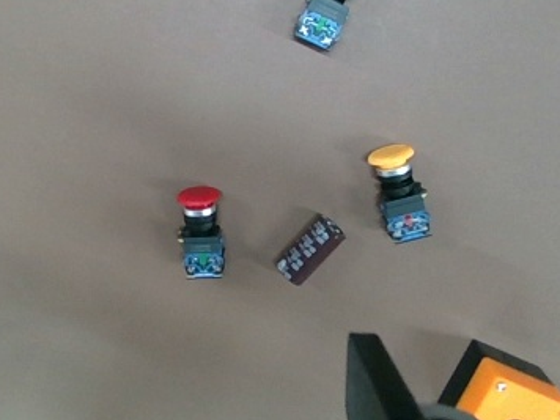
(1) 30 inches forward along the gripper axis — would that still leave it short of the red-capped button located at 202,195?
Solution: No
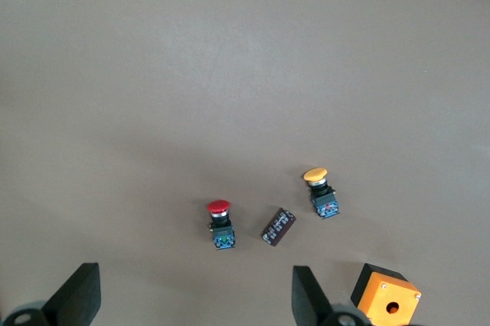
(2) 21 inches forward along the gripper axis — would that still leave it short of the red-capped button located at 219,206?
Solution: No
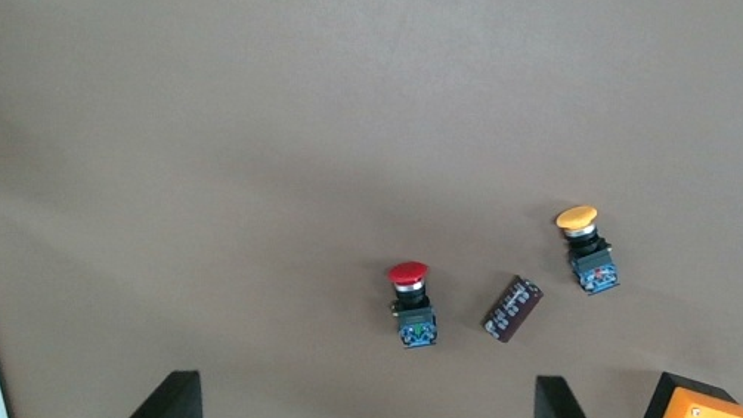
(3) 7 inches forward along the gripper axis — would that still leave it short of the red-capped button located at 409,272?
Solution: Yes
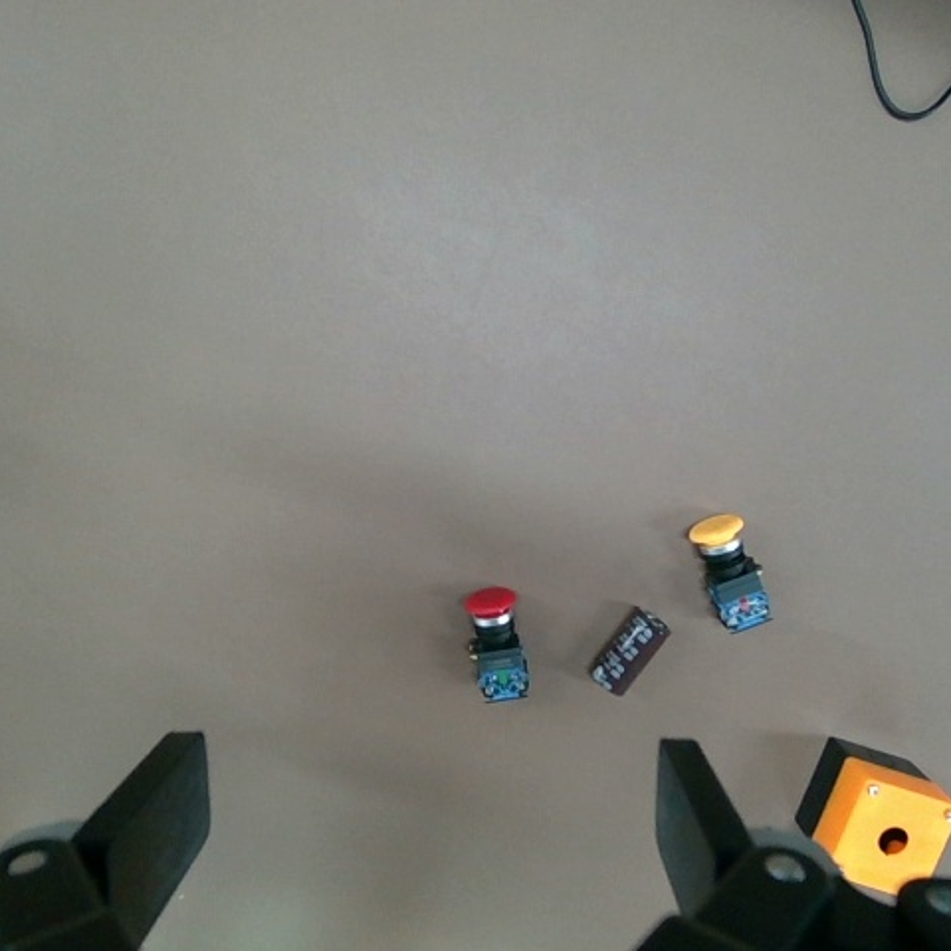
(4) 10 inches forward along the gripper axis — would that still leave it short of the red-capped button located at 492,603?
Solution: Yes
